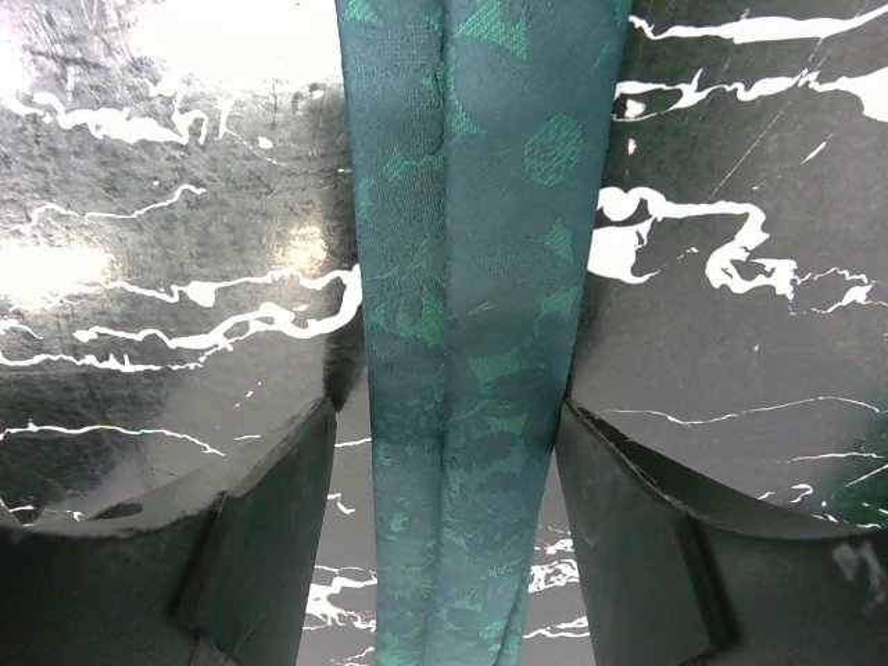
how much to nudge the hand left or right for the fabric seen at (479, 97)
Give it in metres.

right 0.007m

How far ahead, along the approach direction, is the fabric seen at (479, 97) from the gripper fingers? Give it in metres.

0.012m

